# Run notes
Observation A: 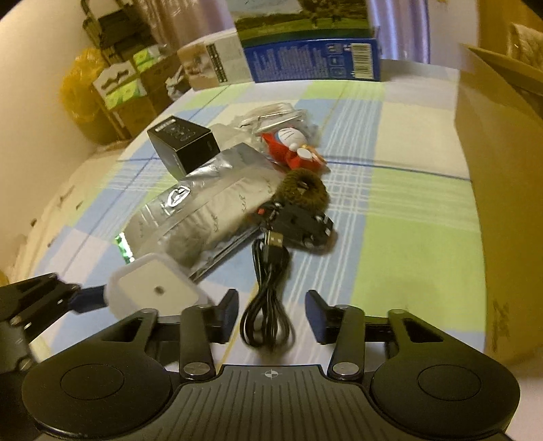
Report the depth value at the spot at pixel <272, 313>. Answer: The spot at pixel <272, 313> sits about 172 mm away.
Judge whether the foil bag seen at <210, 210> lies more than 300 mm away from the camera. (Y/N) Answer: N
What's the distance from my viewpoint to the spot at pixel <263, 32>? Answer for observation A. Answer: Close to 395 mm.
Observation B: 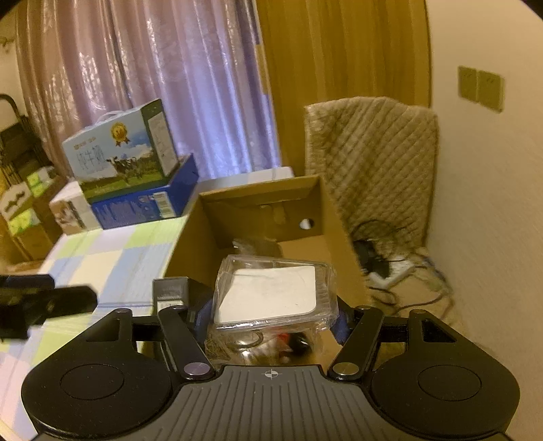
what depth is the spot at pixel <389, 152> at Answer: Around 658 mm.
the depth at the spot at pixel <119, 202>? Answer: Close to 590 mm.
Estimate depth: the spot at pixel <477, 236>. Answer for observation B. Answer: Maybe 524 mm.
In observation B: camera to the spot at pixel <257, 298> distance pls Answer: It's 122 mm away.
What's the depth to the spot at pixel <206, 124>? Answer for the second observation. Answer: It's roughly 1434 mm from the lens.
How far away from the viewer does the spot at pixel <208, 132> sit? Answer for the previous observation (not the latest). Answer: Looks like 240 mm.
